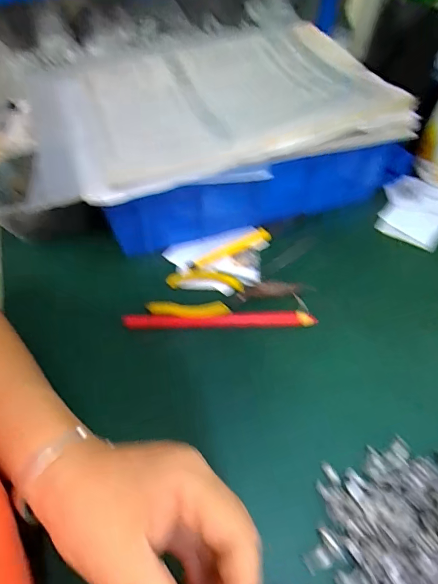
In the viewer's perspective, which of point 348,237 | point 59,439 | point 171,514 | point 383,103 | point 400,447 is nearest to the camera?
point 171,514

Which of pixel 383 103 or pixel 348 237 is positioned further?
pixel 348 237

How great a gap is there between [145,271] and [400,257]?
0.827 ft

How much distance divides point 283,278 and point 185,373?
0.407 ft

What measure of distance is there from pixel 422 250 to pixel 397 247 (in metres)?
0.023

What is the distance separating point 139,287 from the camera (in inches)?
15.42

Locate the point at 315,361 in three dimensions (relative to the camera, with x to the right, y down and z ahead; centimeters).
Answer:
(8.2, 5.9, 32.9)

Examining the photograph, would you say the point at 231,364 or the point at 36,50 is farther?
the point at 36,50

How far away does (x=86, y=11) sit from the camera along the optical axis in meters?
2.111

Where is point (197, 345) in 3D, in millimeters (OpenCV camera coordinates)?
(-19, 46, 336)

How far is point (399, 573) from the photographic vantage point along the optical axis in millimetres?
220

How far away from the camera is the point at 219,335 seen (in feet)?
1.100

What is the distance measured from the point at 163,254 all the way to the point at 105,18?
2.444 m

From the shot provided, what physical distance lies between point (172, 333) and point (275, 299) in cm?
9.4

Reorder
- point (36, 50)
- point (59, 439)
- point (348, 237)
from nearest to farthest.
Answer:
point (59, 439), point (348, 237), point (36, 50)

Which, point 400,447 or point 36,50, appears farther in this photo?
point 36,50

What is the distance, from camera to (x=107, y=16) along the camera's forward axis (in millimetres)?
2158

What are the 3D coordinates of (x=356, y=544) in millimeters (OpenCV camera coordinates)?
(84, 154, 236)

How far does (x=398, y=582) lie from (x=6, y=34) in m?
2.644

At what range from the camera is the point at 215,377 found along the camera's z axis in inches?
13.21

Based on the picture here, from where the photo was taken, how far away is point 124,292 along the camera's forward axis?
39.5 cm

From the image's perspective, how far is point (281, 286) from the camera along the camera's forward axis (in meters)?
0.349

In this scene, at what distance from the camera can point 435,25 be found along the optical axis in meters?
0.373
